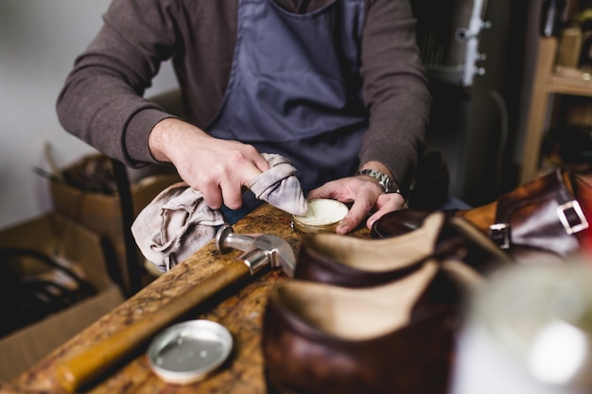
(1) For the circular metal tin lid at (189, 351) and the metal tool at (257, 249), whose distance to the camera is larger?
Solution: The metal tool.
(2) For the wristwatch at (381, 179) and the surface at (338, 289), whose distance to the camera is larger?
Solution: The wristwatch at (381, 179).
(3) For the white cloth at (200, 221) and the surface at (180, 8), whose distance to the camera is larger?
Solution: The surface at (180, 8).
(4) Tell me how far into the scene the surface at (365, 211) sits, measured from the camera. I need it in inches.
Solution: 36.8 in.
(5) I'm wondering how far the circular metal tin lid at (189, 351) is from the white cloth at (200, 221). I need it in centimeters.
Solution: 23.9 cm.
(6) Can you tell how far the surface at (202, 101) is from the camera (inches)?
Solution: 48.3 in.
